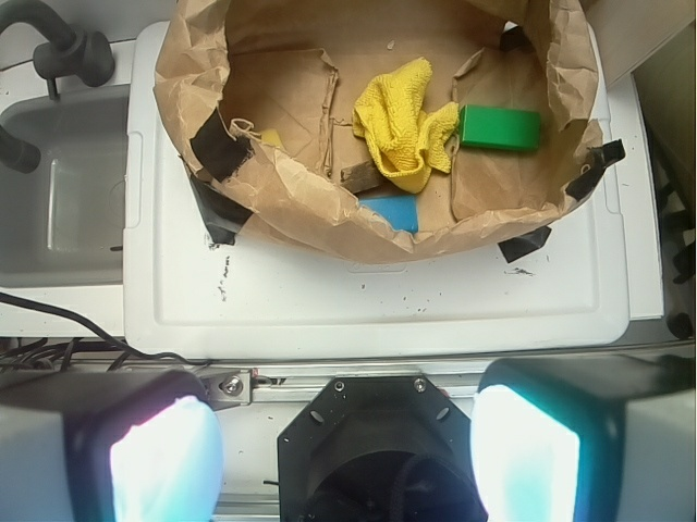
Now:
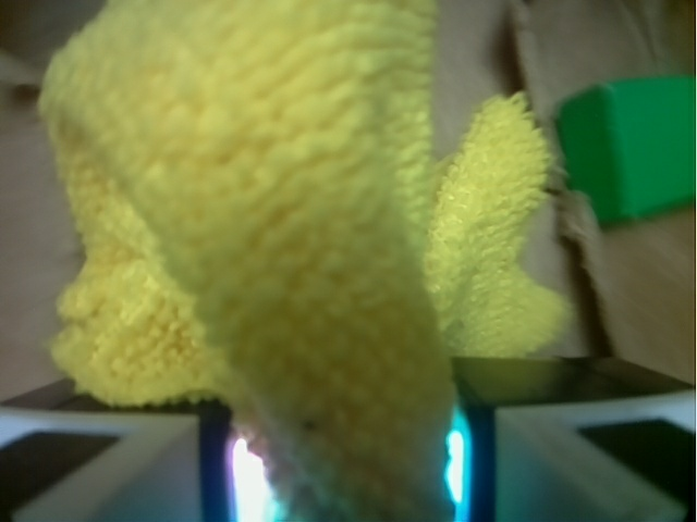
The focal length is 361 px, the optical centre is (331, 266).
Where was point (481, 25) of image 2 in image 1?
[452, 71]
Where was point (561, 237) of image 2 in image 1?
[454, 142]
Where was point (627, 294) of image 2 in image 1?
[468, 164]
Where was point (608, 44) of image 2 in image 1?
[496, 86]
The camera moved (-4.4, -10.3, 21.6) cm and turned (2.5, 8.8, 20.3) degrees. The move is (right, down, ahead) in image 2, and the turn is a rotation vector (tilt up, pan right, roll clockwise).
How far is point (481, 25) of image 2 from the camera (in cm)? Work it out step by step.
Same point in image 1: (452, 71)
Lens distortion: too large to triangulate
Depth by eye ≈ 9.0 cm
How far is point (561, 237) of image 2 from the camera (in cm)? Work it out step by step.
Same point in image 1: (454, 142)
Lens distortion: too large to triangulate
Depth by eye ≈ 9.3 cm
